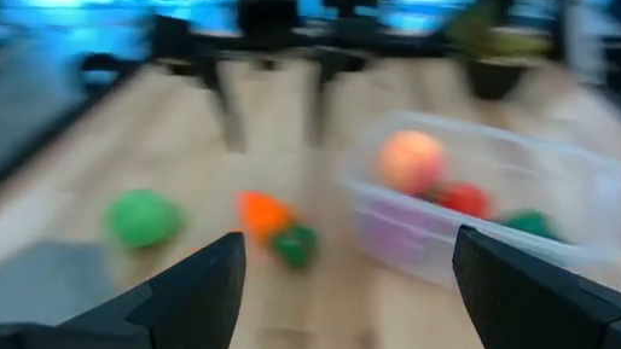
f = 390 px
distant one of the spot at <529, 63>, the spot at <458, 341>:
The spot at <529, 63>.
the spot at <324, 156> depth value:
45.2 cm.
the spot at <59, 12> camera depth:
381.7 cm.
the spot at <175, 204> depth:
38.9 cm.
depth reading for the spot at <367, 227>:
28.9 cm.
